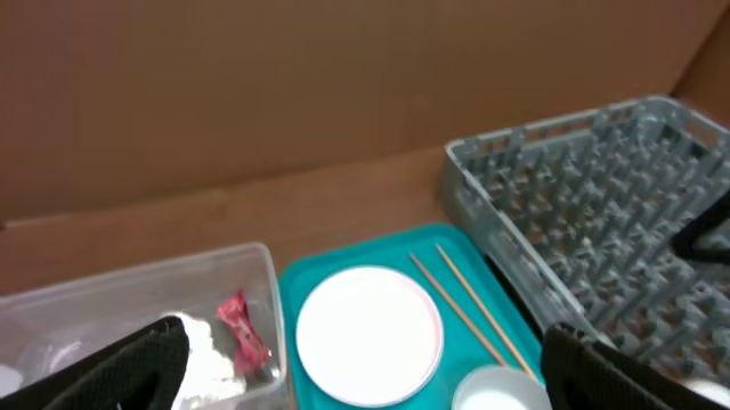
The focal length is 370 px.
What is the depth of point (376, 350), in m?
0.467
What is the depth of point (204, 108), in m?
0.579
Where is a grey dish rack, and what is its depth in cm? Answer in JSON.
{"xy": [576, 187], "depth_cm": 64.8}
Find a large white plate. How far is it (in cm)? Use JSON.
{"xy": [368, 322], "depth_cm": 49.3}
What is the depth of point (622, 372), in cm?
6.8
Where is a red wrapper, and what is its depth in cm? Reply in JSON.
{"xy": [252, 354], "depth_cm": 42.1}
